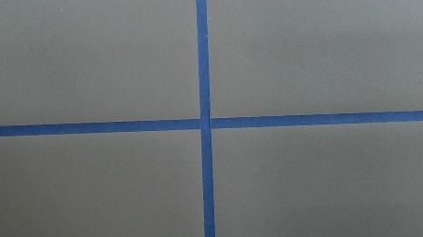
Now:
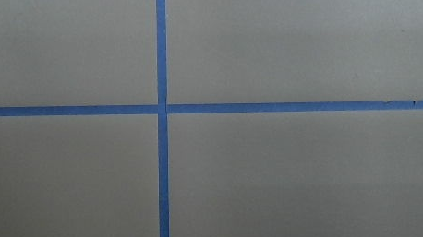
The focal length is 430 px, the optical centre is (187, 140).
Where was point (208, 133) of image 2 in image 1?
[256, 149]
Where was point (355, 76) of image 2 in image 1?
[419, 82]
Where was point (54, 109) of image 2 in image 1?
[88, 126]
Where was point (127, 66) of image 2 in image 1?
[166, 77]
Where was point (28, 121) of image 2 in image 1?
[59, 139]
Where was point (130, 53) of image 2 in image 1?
[169, 61]
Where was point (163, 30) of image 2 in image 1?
[205, 35]
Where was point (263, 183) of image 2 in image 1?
[318, 204]
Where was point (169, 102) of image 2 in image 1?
[212, 116]
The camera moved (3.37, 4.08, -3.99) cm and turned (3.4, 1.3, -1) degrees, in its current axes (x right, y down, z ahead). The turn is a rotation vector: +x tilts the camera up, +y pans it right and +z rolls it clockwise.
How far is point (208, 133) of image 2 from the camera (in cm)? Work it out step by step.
Same point in image 1: (256, 149)
Lens distortion: small
With the camera's turn undone = (256, 149) rotated by (-3.4, -1.3, 1) degrees = (246, 176)
Disparity in y = 176 - 133 = 43 px
Pixels from centre = 176 - 140 = 36 px
Depth = (focal length * move down - pixels from centre * move ahead) / disparity = (430 * 4.08 - 36 * (-3.99)) / 43 = (1754.4 - (-143.64)) / 43 = 1898.04 / 43 = 44.1 cm
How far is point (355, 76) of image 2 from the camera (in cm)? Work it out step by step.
Same point in image 1: (419, 82)
Lens distortion: small
With the camera's turn undone = (419, 82) rotated by (-3.4, -1.3, 1) degrees = (406, 112)
Disparity in x = 406 - 355 = 51 px
Pixels from centre = 406 - 187 = 219 px
Depth = (focal length * move right - pixels from centre * move ahead) / disparity = (430 * 3.37 - 219 * (-3.99)) / 51 = (1449.1 - (-873.81)) / 51 = 2322.91 / 51 = 45.5 cm
